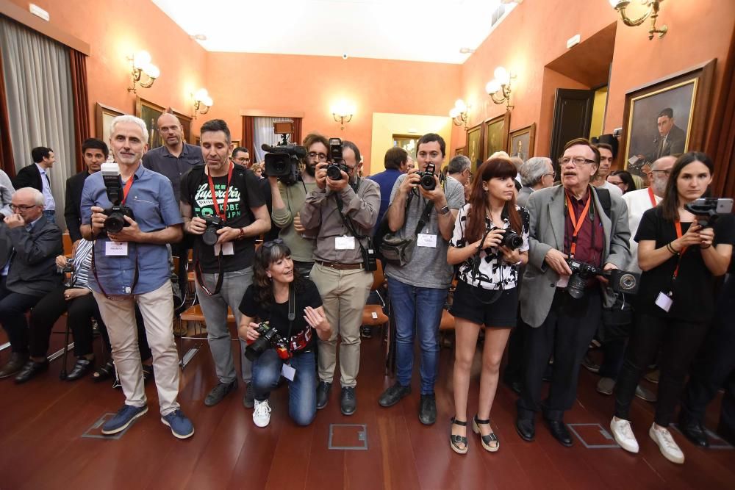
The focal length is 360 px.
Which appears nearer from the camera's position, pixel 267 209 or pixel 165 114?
pixel 267 209

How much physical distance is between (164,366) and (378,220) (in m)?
1.52

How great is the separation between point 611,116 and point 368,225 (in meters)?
3.79

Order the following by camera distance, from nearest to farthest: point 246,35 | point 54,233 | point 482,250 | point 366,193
1. point 482,250
2. point 366,193
3. point 54,233
4. point 246,35

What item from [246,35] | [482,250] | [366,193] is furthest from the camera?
[246,35]

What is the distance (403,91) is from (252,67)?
402 cm

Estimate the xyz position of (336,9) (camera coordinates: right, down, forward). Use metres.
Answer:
(-0.78, -6.03, 9.16)

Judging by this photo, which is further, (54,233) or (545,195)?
(54,233)

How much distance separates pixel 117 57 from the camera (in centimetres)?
586

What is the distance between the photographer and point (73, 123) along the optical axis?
5.07 metres

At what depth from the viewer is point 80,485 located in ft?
5.42

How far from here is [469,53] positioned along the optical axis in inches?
358

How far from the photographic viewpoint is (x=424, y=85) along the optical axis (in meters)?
9.68

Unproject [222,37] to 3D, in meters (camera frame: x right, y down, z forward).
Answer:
(-3.70, -5.28, 9.09)

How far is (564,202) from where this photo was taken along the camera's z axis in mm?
1940

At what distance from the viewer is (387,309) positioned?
2924 millimetres

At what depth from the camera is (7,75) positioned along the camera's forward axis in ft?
13.5

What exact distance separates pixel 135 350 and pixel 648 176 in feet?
13.8

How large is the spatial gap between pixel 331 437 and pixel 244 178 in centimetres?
157

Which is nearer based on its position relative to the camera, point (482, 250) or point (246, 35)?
point (482, 250)

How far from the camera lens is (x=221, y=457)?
1.86 m

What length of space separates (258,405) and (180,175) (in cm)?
193

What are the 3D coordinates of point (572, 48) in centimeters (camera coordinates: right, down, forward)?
(280, -268, 487)
